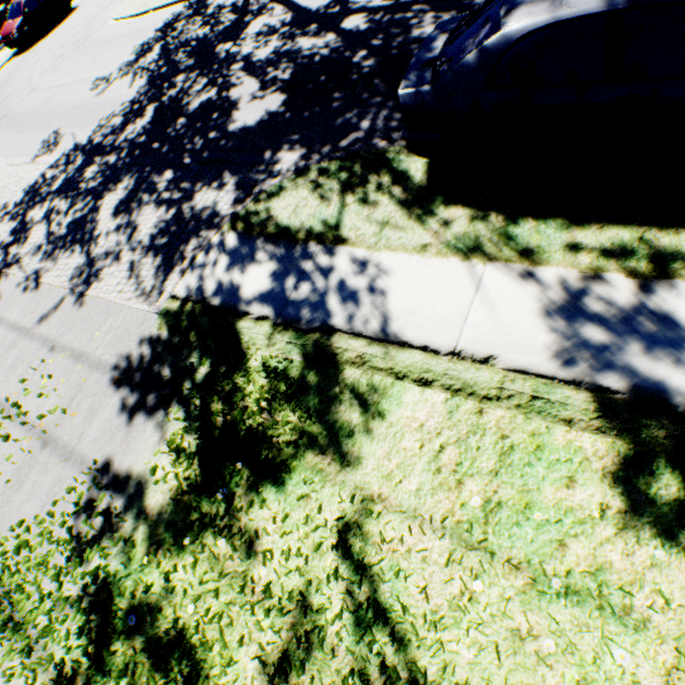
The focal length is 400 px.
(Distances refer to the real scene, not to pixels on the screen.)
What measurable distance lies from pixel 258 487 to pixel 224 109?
27.3 feet

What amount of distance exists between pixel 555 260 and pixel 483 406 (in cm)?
165

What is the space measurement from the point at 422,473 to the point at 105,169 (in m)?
10.1

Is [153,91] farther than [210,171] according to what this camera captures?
Yes

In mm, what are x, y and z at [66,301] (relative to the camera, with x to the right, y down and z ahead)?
(-4882, -739, 7270)

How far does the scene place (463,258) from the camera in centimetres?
437

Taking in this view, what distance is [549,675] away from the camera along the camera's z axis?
2647 mm

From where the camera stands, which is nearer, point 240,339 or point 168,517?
point 168,517

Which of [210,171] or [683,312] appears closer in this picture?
[683,312]

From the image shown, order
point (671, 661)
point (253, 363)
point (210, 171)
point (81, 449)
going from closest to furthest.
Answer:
point (671, 661) < point (253, 363) < point (81, 449) < point (210, 171)

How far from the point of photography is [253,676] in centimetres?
328

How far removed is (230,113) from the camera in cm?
861

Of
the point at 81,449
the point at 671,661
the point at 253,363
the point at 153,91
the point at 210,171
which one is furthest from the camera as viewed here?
the point at 153,91

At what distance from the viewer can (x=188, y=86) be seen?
10371 millimetres

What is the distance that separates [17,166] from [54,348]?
30.7 feet

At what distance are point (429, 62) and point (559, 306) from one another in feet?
10.4

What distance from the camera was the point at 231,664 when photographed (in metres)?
3.36

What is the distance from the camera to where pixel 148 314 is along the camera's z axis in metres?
6.18

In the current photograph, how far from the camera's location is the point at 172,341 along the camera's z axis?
18.5ft

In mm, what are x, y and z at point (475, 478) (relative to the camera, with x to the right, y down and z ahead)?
(1112, 1122, 3366)

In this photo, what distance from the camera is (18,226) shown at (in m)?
9.73

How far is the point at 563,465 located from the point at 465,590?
47.4 inches

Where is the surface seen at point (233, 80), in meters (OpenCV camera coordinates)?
(-2.58, -6.24, 9.48)
